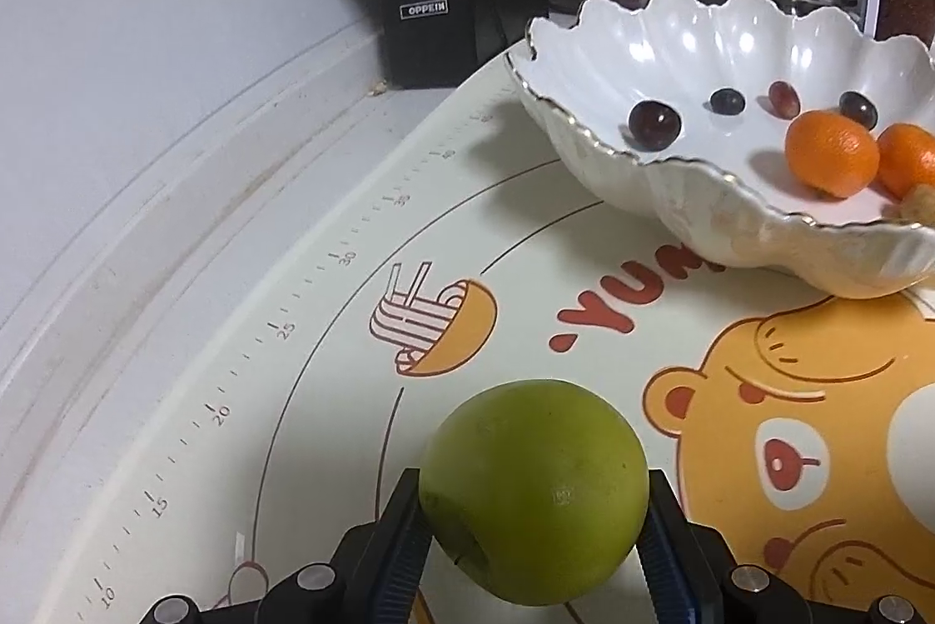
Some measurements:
Carrying the black knife block located at (452, 12) to the blueberry located at (655, 125) means a horizontal move to the right in the frame.
Moving the white scalloped bowl located at (725, 189) over to the black knife block located at (452, 12) requires a horizontal shift in the frame to the left.
Horizontal move in the image needed to bring the green apple located at (535, 475) to the white scalloped bowl located at (725, 189): right.
Along the camera's depth axis, the black knife block located at (452, 12) relative to the white scalloped bowl located at (725, 189) is farther.
the depth move for the blueberry located at (655, 125) to reach the green apple located at (535, 475), relative to the camera, is closer
